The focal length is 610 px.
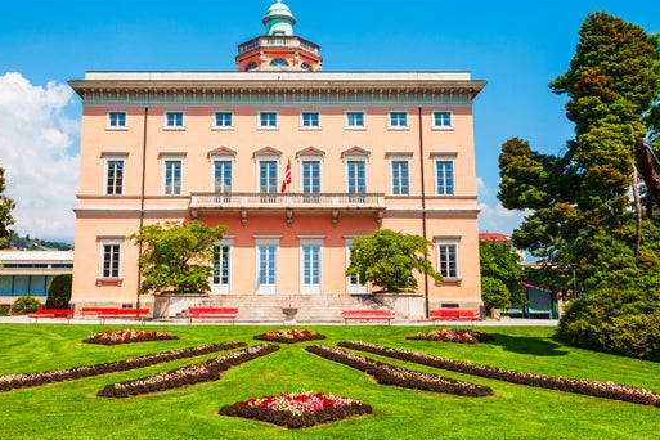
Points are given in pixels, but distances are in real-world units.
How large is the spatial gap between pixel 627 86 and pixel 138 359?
53.5 feet

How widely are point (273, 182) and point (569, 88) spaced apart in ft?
57.7

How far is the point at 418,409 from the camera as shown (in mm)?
10619

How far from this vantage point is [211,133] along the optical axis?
3609 cm

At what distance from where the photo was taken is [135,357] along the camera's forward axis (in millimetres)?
15928

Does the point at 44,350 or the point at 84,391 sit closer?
the point at 84,391

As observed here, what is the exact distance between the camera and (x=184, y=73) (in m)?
36.3

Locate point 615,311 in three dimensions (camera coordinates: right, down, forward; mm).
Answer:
(8380, 2700, 18683)

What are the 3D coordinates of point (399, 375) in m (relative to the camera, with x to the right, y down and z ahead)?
(1.48, 3.33, 13.34)

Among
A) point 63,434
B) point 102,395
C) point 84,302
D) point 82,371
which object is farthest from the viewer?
point 84,302

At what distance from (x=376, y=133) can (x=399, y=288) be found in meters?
10.3

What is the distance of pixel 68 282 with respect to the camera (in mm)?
39721

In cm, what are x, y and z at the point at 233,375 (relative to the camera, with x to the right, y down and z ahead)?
(-218, 349, 1372)

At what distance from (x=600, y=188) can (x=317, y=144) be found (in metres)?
20.2

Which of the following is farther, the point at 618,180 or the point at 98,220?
the point at 98,220

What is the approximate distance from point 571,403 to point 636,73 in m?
12.0

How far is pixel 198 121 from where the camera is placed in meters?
36.1

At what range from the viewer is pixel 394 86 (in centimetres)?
3649

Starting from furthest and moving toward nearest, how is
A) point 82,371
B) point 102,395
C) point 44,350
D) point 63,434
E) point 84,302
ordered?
point 84,302, point 44,350, point 82,371, point 102,395, point 63,434

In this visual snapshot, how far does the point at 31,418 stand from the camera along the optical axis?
30.9 feet

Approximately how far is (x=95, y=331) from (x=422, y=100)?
23.4 m

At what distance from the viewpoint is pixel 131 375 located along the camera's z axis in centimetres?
1348

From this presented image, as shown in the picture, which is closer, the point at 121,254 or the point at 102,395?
the point at 102,395
